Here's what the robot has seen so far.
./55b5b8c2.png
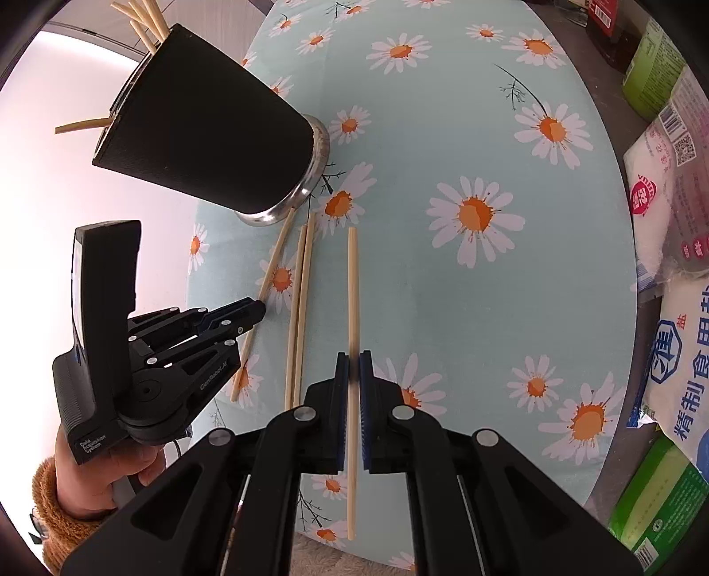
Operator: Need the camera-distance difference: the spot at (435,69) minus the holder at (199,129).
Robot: About 49 mm.
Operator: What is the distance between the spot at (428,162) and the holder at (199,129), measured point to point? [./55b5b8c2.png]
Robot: About 151 mm.
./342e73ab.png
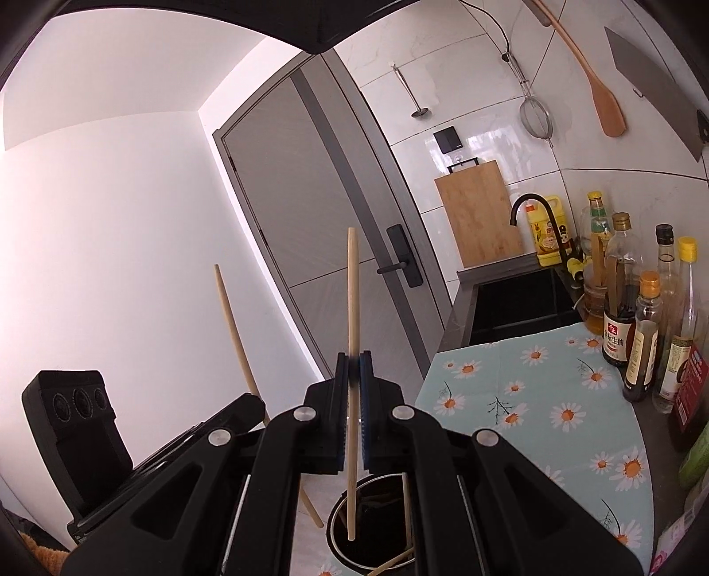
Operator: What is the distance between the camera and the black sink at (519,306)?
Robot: About 874 mm.
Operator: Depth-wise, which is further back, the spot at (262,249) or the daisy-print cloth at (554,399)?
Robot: The spot at (262,249).
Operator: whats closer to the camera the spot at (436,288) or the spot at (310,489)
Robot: The spot at (436,288).
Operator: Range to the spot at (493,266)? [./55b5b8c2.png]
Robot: About 151 mm.
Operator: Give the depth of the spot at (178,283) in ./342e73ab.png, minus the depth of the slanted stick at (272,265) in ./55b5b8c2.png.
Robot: 926 mm.
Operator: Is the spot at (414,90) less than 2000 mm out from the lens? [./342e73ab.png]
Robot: Yep.
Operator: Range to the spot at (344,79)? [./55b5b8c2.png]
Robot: About 204 mm.
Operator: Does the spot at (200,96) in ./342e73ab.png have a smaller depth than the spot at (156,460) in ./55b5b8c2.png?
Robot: Nope.
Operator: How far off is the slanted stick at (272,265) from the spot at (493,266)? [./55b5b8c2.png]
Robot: About 170 mm.
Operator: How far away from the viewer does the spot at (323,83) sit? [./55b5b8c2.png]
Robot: About 215 mm.
